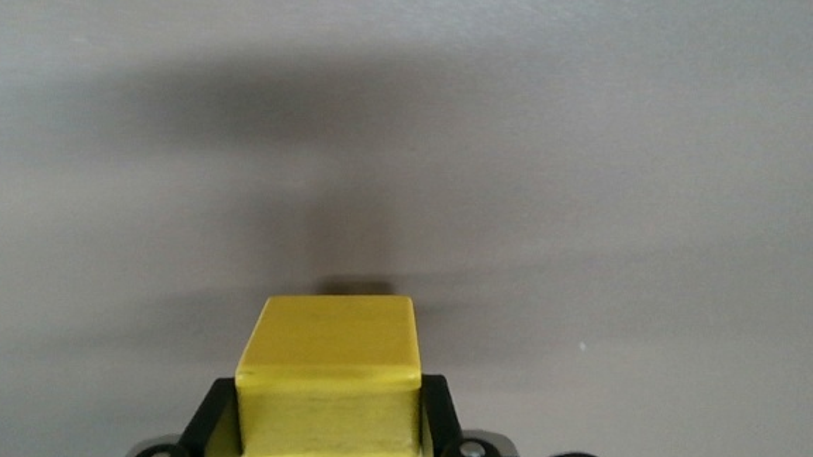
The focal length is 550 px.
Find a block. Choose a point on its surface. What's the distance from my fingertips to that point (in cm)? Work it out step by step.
Where the fingertips would meet: pixel (329, 402), depth ~ 16.4 cm
Block: pixel (330, 408), depth ~ 14.3 cm
Ahead = object depth - fingertip depth = 14.3 - 16.4 = -2.1 cm
Right of the fingertips ~ 0.2 cm
Down from the fingertips ~ -0.6 cm
Total distance = sqrt(ahead**2 + right**2 + down**2) = sqrt((-2.1)**2 + 0.2**2 + (-0.6)**2) = 2.2 cm
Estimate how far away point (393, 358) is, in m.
0.15
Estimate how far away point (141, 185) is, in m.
0.19
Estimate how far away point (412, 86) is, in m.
0.18
